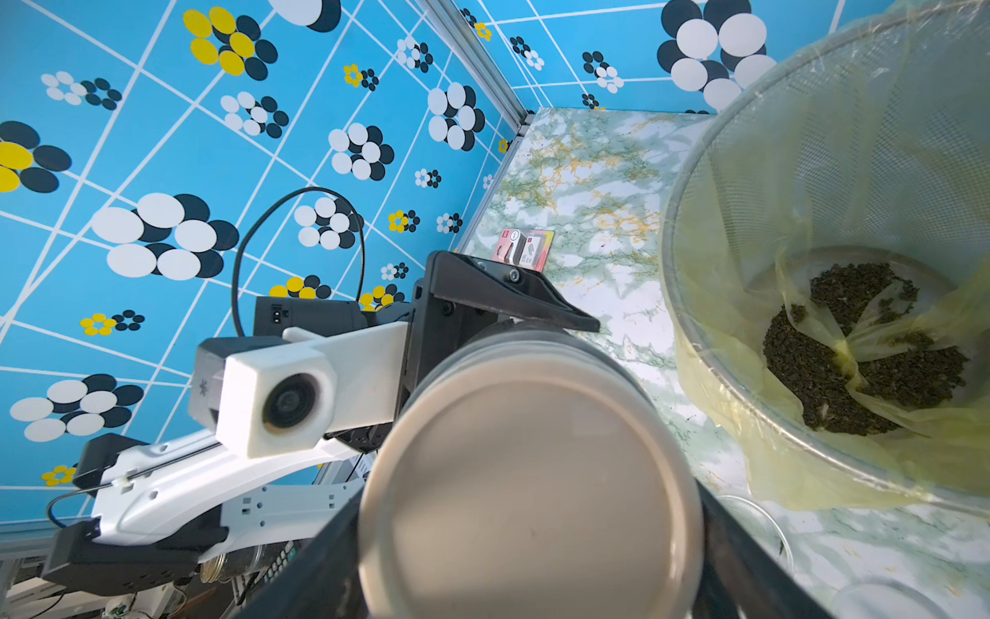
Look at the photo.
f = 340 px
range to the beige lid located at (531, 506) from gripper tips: 2 cm.
